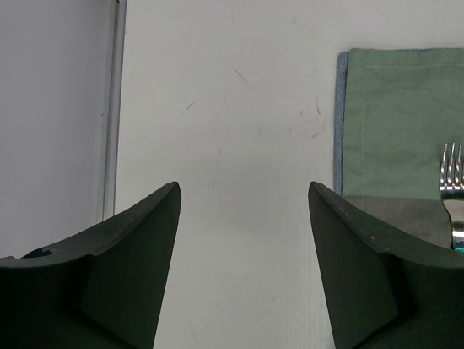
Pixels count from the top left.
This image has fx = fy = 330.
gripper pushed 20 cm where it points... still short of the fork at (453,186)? Nope
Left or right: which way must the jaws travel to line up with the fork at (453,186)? right
